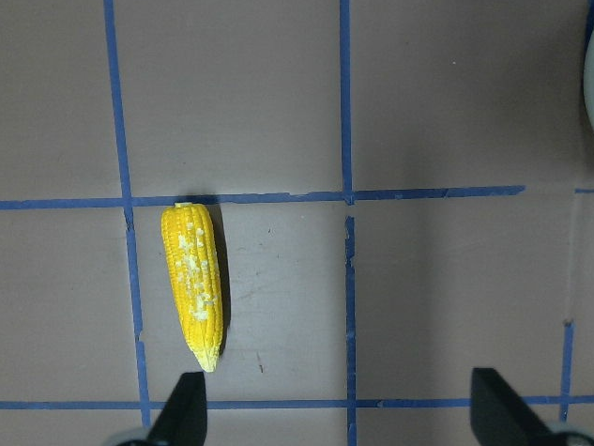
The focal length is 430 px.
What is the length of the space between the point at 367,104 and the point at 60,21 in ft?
1.072

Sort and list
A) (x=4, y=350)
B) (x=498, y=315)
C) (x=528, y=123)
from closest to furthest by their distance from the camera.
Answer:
(x=528, y=123)
(x=498, y=315)
(x=4, y=350)

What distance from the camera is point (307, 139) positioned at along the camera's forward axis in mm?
455

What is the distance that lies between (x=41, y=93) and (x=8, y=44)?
0.192 feet

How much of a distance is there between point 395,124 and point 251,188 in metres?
0.166

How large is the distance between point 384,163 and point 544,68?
0.186 m

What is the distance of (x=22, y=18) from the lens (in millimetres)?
447

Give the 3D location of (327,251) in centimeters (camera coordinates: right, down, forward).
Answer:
(3.3, 3.1, 47.3)

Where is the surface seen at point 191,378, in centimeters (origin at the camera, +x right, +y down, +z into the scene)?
(-3.4, 5.0, 14.0)

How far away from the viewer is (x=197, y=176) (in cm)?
46.6

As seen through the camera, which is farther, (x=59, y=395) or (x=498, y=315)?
(x=59, y=395)

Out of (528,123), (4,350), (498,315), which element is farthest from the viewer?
(4,350)

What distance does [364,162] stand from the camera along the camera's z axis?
17.95 inches

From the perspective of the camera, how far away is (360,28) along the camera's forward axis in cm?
43.5

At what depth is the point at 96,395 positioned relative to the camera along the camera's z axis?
511 mm

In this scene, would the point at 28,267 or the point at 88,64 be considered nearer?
the point at 88,64

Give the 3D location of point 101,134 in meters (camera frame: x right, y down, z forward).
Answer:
(-0.207, -0.094, 0.463)

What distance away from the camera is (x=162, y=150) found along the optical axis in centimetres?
46.3

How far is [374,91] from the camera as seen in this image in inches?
17.48

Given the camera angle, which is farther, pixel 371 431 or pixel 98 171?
pixel 371 431

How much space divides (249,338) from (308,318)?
0.233ft

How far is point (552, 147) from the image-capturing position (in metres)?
0.445

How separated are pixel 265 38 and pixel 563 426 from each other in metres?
0.541
